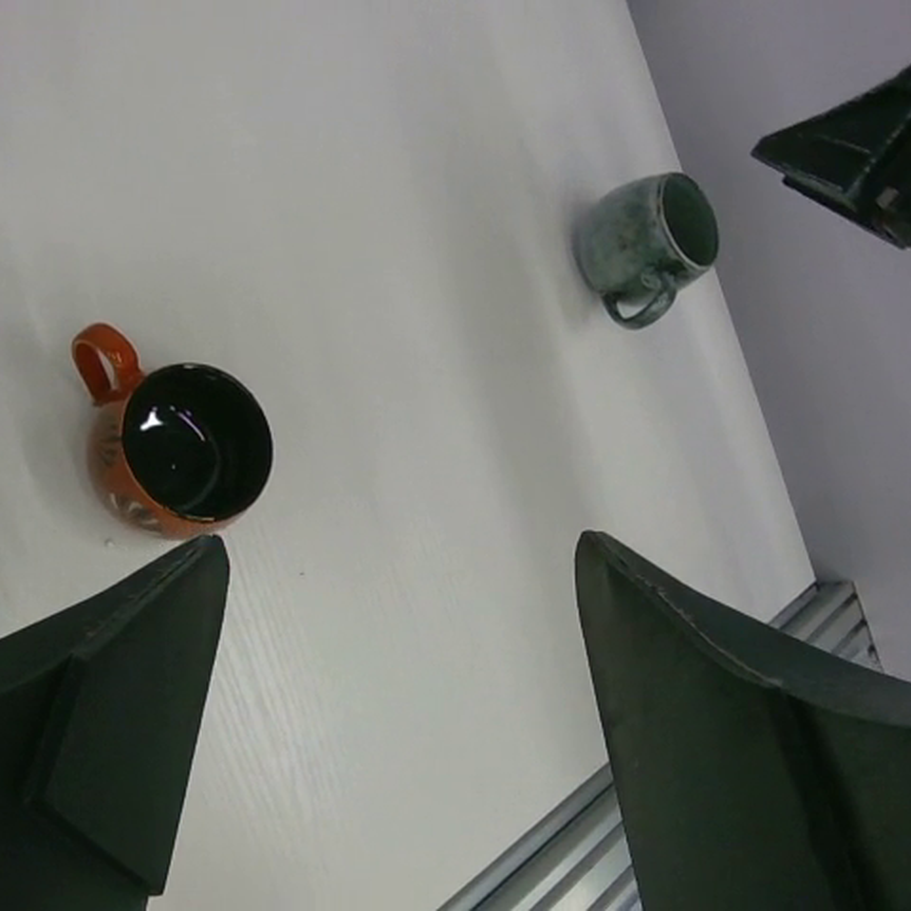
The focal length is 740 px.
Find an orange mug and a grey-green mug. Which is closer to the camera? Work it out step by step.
Orange mug: at (179, 441), depth ≈ 36.9 cm
Grey-green mug: at (646, 238), depth ≈ 55.0 cm
Depths: 36.9 < 55.0
Closer to the camera: orange mug
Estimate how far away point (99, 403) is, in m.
0.35
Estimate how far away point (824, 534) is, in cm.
79.3
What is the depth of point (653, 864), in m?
0.10
